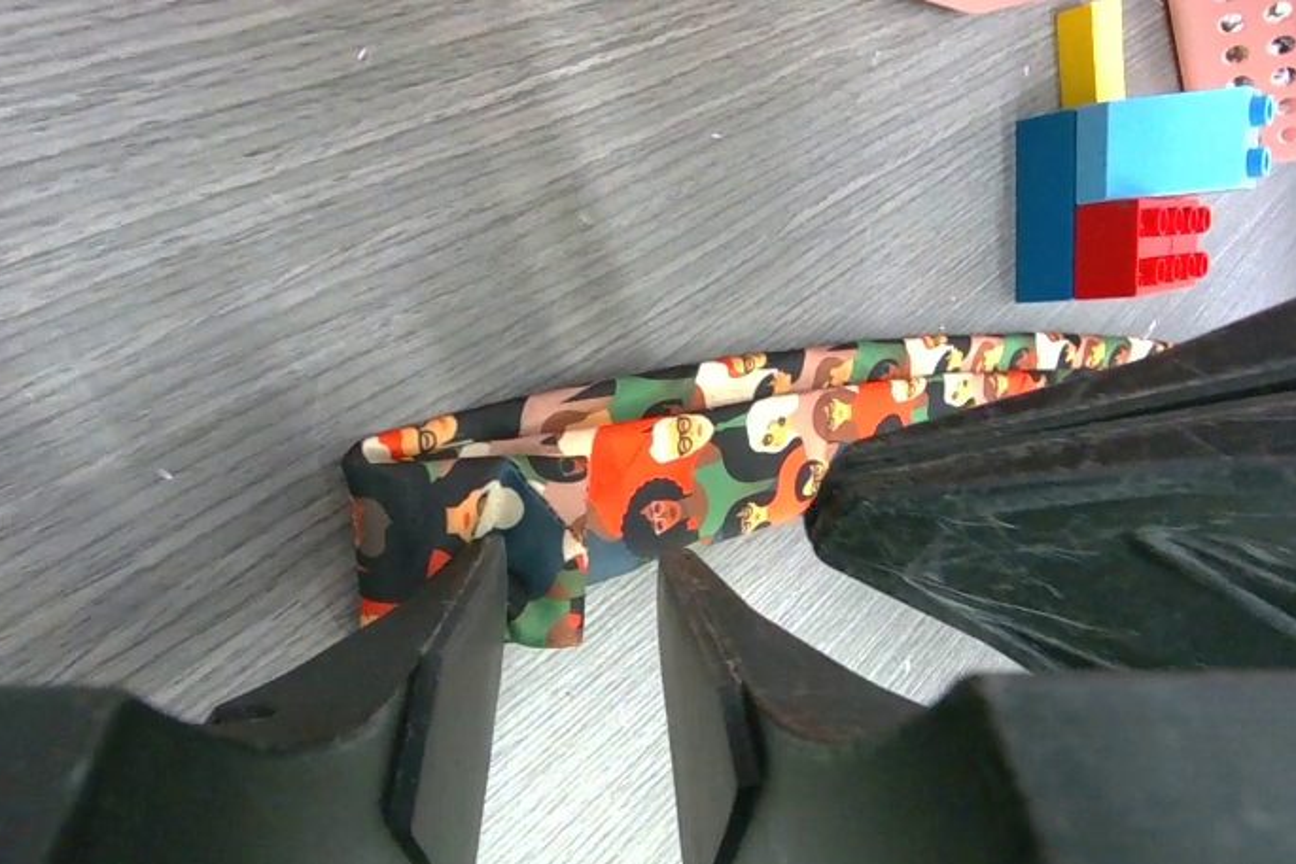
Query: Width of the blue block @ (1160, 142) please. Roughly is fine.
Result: 3 cm
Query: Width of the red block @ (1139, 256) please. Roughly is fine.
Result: 3 cm
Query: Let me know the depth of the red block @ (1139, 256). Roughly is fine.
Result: 27 cm
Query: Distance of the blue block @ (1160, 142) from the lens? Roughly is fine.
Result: 26 cm
